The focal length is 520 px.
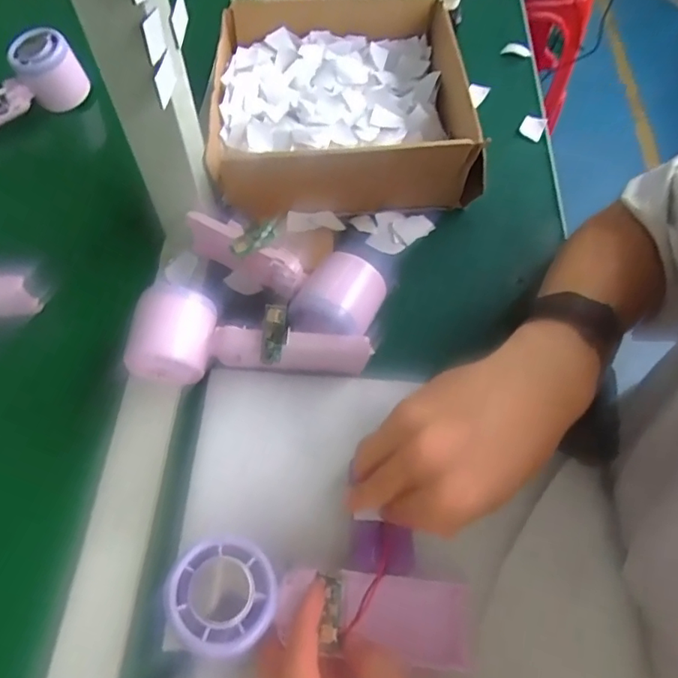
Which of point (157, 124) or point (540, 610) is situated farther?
point (157, 124)

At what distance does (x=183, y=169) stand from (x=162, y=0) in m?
0.107

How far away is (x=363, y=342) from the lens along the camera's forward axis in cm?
36.3

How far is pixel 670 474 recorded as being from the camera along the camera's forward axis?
0.287 metres

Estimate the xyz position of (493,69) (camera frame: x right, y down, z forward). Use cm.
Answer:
(16.0, -28.2, 55.7)

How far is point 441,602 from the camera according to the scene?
0.996 feet

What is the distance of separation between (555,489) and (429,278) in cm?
17.6

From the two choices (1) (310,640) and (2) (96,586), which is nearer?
(1) (310,640)

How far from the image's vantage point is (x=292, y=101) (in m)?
0.462

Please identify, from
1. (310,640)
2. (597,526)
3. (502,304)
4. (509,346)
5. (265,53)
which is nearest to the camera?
(310,640)

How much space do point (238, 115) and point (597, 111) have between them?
4.870 ft

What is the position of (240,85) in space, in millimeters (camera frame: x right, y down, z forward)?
(-87, -223, 454)

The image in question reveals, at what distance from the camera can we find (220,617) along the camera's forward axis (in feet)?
0.838

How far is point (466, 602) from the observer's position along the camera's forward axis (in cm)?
30.5

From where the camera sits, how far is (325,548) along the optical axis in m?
0.323

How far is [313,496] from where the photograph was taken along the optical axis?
34.2cm

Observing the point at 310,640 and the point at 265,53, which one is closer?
the point at 310,640

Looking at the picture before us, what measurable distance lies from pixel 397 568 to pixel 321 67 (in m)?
0.430

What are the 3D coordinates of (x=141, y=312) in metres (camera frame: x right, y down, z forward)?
(-0.134, -0.018, 0.346)

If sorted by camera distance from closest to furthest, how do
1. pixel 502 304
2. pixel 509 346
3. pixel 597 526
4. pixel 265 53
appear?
pixel 509 346 < pixel 597 526 < pixel 502 304 < pixel 265 53

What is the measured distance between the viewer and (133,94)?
31.7cm

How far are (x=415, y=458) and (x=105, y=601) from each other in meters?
0.212

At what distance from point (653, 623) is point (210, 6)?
2.969 ft
